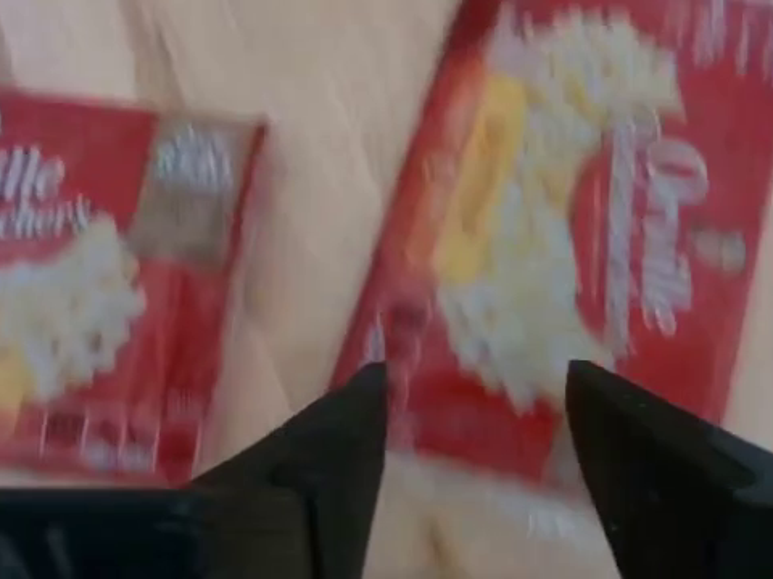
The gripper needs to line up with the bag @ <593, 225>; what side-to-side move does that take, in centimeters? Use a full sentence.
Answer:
Laterally, the bag @ <593, 225> lies away from the gripper tips by 3.6 centimeters right.
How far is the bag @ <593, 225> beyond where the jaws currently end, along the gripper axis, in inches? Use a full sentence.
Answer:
For the fingertips to be even with the bag @ <593, 225>, the arm must advance 1.8 inches.
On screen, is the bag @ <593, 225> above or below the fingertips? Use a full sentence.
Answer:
In the picture, the bag @ <593, 225> is above the fingertips.
